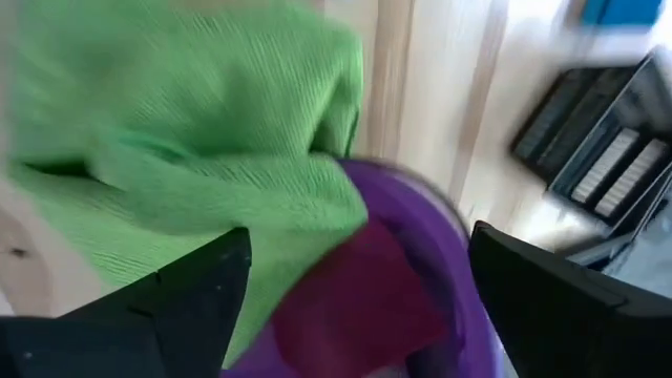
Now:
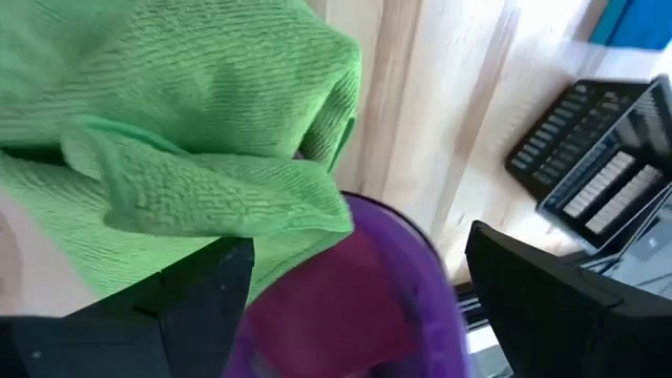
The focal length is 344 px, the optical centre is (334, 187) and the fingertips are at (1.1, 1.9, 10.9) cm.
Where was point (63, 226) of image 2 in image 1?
[92, 238]
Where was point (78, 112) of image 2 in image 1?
[103, 127]
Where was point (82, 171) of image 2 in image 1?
[110, 183]
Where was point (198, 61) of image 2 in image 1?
[211, 68]
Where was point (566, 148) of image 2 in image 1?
[566, 134]
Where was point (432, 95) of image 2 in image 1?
[431, 97]
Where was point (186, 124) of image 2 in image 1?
[201, 129]
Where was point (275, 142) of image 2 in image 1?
[286, 138]
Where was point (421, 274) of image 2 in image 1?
[445, 260]
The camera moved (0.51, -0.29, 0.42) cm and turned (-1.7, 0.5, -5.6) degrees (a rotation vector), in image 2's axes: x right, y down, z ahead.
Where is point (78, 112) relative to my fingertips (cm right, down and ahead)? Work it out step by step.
Match in image 1: (103, 127)
Lens distortion: small
Without the rotation = (103, 127) rotated by (1.7, -0.5, 5.6) degrees = (105, 93)
Parallax in x = 105 - 78 = 27 px
Pixels from centre = 105 - 334 = -229 px
Depth = (focal length * move right - pixels from centre * move ahead) / parallax = (344 * 0.51 - (-229) * 0.42) / 27 = (175.44 - (-96.18)) / 27 = 271.62 / 27 = 10.1 cm
Right of the camera ~ -7.7 cm
Down from the camera ~ -2.2 cm
Offset = (right, down, depth) - fingertips = (-7.7, -2.2, 10.1) - (1.1, 1.9, 10.9) = (-8.8, -4.1, -0.8) cm
Between the fingers? no
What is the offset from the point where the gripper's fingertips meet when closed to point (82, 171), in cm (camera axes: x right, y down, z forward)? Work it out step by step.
Match in image 1: (110, 183)
Lens distortion: small
Without the rotation = (110, 183) rotated by (1.7, -0.5, 5.6) degrees = (107, 151)
Parallax in x = 107 - 82 = 25 px
Pixels from centre = 107 - 334 = -227 px
Depth = (focal length * move right - pixels from centre * move ahead) / parallax = (344 * 0.51 - (-227) * 0.42) / 25 = (175.44 - (-95.34)) / 25 = 270.78 / 25 = 10.8 cm
Right of the camera = (x - centre x) * depth / focal length = (82 - 334) * 10.8 / 344 = -7.9 cm
Down from the camera = (y - centre y) * depth / focal length = (171 - 187) * 10.8 / 344 = -0.5 cm
Offset = (right, down, depth) - fingertips = (-7.9, -0.5, 10.8) - (1.1, 1.9, 10.9) = (-9.0, -2.4, -0.1) cm
Between the fingers? no
